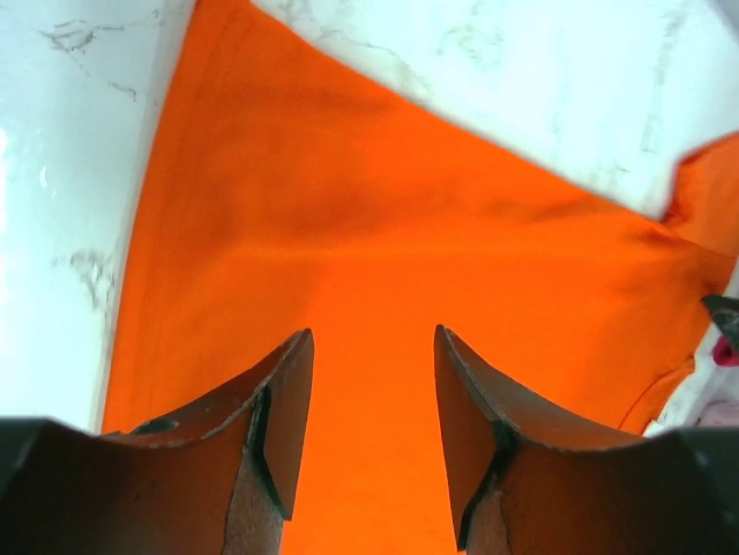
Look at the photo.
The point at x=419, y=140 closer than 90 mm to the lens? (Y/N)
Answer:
N
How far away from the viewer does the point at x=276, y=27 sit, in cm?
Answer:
15.9 cm
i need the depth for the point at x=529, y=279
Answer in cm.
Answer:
30.0 cm
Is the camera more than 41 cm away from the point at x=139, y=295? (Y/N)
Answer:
N
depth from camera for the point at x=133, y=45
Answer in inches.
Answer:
5.5 in
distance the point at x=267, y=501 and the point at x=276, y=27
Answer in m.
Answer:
0.151 m
